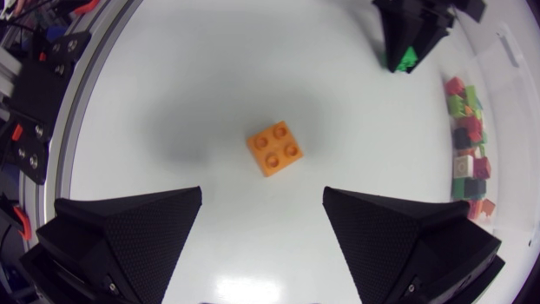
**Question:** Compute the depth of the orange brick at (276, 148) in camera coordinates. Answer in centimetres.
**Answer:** 14.5 centimetres.

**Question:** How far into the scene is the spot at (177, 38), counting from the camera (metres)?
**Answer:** 0.164 metres.

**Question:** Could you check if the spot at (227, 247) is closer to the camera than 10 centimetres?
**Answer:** No.

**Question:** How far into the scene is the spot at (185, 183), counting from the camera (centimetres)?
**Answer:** 14.9 centimetres.

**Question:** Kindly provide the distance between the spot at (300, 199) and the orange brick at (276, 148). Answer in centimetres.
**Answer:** 5.0 centimetres.

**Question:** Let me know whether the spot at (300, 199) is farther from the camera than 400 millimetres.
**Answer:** No.

